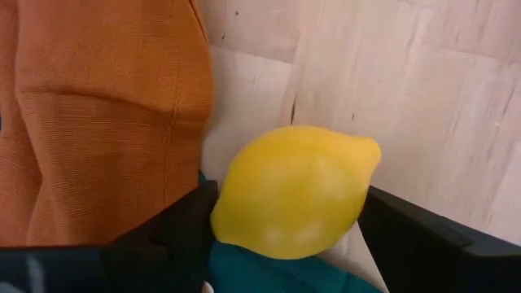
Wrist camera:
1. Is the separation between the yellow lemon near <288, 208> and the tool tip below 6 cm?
Yes.
